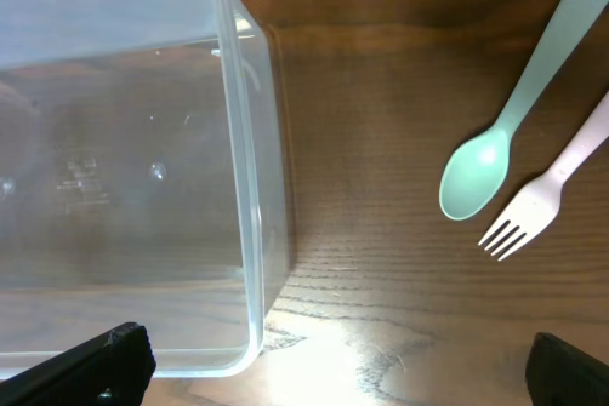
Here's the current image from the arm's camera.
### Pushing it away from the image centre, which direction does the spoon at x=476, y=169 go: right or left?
right

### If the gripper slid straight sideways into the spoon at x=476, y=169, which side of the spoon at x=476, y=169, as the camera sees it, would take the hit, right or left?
left

